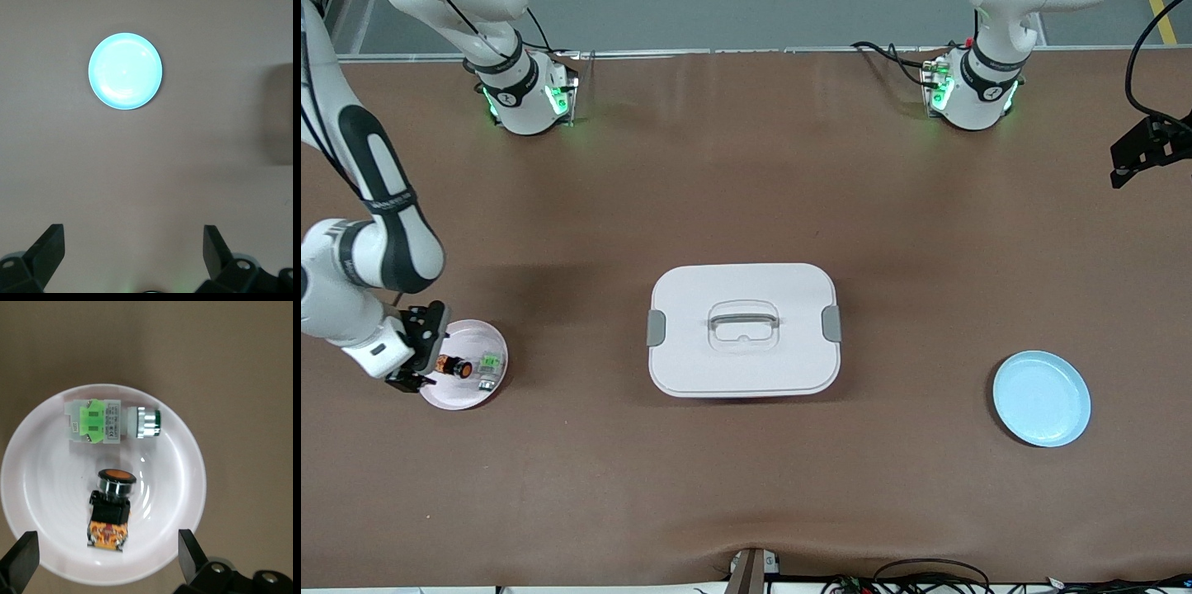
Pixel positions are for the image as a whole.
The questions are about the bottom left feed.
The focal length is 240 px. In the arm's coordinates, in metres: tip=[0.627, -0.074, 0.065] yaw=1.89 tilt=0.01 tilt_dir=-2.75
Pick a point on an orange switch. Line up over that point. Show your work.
Orange switch: pixel (112, 508)
Spot straight below the gripper: (111, 509)
Offset right in the picture ≈ 0.000 m
Offset up in the picture ≈ 0.001 m
Picture right, in the arm's axes = (cos(yaw), sin(yaw)) = (cos(1.89), sin(1.89)) = (-0.314, 0.949)
Picture up, in the arm's axes = (-sin(yaw), cos(yaw)) = (-0.949, -0.314)
Move = offset right · picture right + offset up · picture up = 0.000 · (-0.314, 0.949) + 0.001 · (-0.949, -0.314) = (-0.001, 0.000) m
Goal = tip + move = (0.627, -0.074) + (-0.001, 0.000) = (0.626, -0.074) m
Length of the move = √((-0.001)² + 0.000²) = 0.001 m
Already lined up (within 0.02 m)? 0.001 < 0.02, so yes
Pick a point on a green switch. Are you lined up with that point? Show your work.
Green switch: pixel (110, 422)
Spot straight below the gripper: (111, 509)
Offset right in the picture ≈ 0.001 m
Offset up in the picture ≈ 0.077 m
Picture right, in the arm's axes = (cos(yaw), sin(yaw)) = (cos(1.89), sin(1.89)) = (-0.314, 0.949)
Picture up, in the arm's axes = (-sin(yaw), cos(yaw)) = (-0.949, -0.314)
Move = offset right · picture right + offset up · picture up = 0.001 · (-0.314, 0.949) + 0.077 · (-0.949, -0.314) = (-0.073, -0.023) m
Goal = tip + move = (0.627, -0.074) + (-0.073, -0.023) = (0.554, -0.097) m
Length of the move = √((-0.073)² + (-0.023)²) = 0.077 m
Lined up (within 0.02 m)? 0.077 ≥ 0.02, so no
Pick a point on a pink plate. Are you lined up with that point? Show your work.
Pink plate: pixel (36, 483)
Spot straight below the gripper: (111, 509)
Offset right in the picture ≈ -0.073 m
Offset up in the picture ≈ 0.019 m
Picture right, in the arm's axes = (cos(yaw), sin(yaw)) = (cos(1.89), sin(1.89)) = (-0.314, 0.949)
Picture up, in the arm's axes = (-sin(yaw), cos(yaw)) = (-0.949, -0.314)
Move = offset right · picture right + offset up · picture up = -0.073 · (-0.314, 0.949) + 0.019 · (-0.949, -0.314) = (0.005, -0.075) m
Goal = tip + move = (0.627, -0.074) + (0.005, -0.075) = (0.632, -0.149) m
Length of the move = √(0.005² + (-0.075)²) = 0.075 m
Lined up (within 0.02 m)? 0.075 ≥ 0.02, so no
